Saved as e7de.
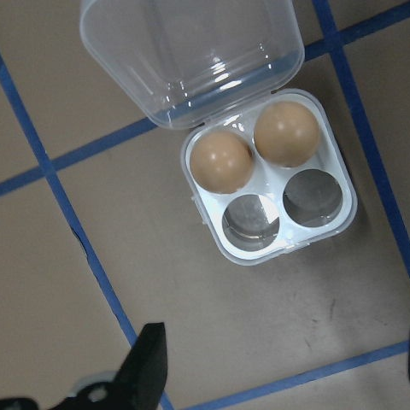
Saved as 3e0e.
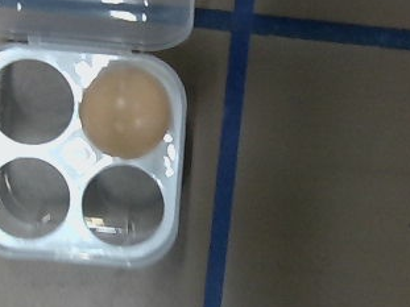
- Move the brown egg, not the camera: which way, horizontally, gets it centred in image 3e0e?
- right
